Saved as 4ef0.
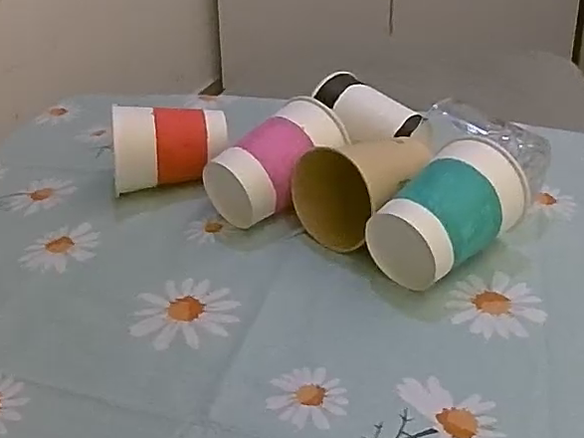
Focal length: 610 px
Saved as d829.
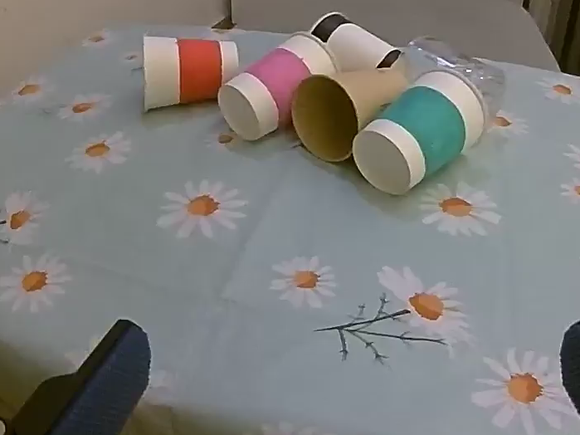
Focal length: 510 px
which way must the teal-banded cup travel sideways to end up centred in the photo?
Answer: left
